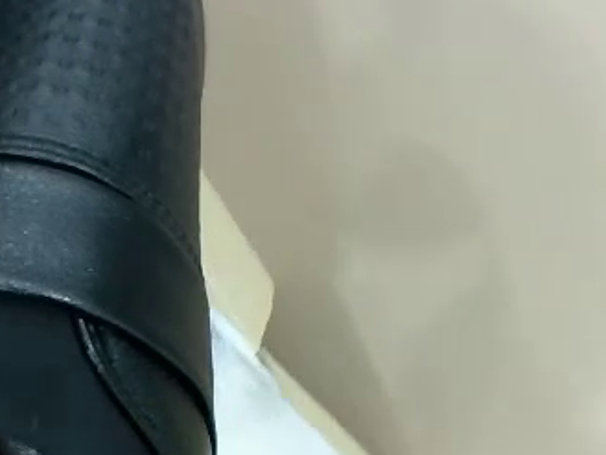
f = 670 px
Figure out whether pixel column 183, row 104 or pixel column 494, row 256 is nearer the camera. Pixel column 183, row 104.
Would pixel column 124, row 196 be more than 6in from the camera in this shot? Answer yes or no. No.
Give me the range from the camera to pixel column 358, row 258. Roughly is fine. 15in.
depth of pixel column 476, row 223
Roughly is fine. 15in.
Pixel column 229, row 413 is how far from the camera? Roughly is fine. 11in.
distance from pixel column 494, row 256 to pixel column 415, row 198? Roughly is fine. 2in.
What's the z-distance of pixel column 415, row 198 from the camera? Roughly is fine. 15in.
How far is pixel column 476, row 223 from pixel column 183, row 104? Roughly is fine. 11in.
